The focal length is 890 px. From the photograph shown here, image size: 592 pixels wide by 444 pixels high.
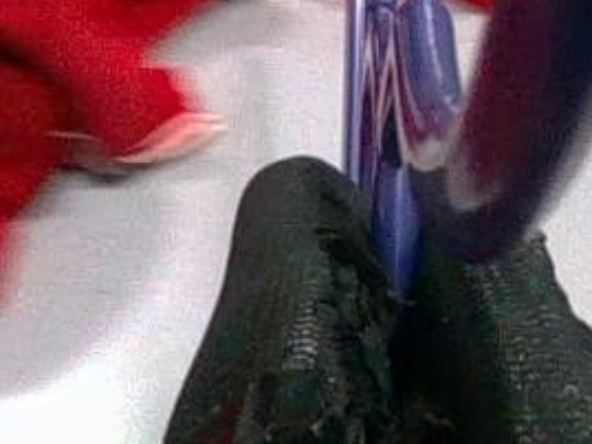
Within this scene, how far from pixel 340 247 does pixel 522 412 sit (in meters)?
0.022

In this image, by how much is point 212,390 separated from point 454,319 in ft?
0.061

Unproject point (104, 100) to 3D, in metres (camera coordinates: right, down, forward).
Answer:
(-0.064, -0.041, 0.300)

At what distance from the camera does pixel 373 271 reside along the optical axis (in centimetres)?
7.7

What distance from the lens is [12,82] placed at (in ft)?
0.883

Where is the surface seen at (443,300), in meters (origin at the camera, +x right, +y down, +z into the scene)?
(0.011, 0.006, 0.070)

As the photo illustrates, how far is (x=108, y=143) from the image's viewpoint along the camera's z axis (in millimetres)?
313

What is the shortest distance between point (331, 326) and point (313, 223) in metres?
0.014

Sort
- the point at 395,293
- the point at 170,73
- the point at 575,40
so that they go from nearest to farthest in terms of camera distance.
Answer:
the point at 575,40 < the point at 395,293 < the point at 170,73

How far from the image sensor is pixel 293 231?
0.255 ft

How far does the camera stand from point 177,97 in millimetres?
351

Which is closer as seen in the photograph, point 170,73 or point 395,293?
point 395,293

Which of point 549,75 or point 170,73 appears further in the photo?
point 170,73

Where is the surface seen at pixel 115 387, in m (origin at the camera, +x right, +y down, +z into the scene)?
(-0.051, 0.047, 0.264)

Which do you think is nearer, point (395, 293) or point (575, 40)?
point (575, 40)

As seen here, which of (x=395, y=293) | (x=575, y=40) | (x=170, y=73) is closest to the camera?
(x=575, y=40)

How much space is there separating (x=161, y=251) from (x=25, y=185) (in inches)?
1.99

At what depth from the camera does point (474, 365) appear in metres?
0.065

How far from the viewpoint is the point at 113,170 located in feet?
1.091

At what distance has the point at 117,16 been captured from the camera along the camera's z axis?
15.02 inches

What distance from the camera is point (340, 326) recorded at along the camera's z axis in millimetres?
69

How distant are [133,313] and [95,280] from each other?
1.9 centimetres

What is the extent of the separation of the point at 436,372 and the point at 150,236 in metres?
0.256
